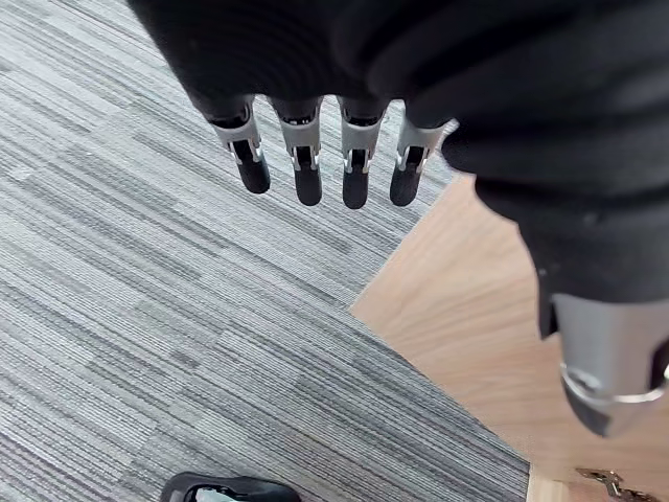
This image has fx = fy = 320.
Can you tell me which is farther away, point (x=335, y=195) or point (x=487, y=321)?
point (x=335, y=195)
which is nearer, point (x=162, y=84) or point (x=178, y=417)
point (x=178, y=417)
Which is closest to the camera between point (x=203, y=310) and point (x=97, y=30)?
point (x=203, y=310)
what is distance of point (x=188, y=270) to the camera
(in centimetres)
58.7
